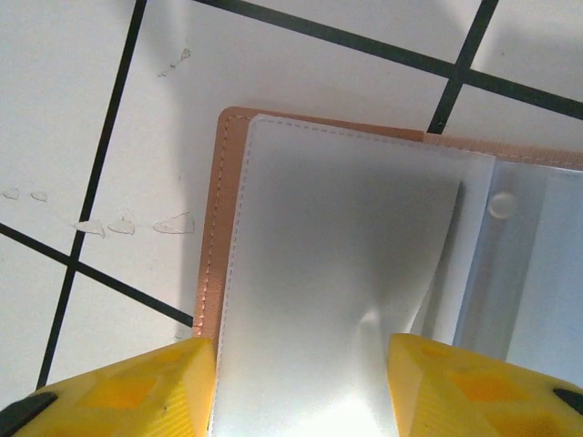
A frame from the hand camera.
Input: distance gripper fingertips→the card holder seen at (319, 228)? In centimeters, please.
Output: 3.4cm.
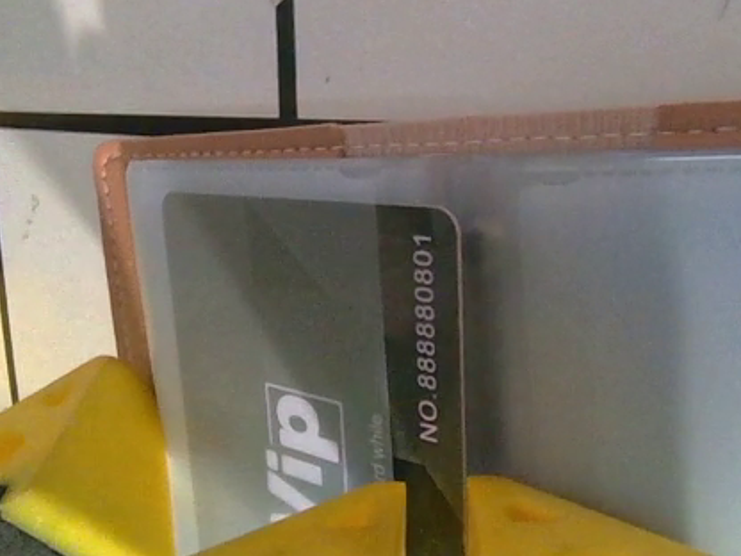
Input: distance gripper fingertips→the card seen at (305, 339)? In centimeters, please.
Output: 3.1cm.
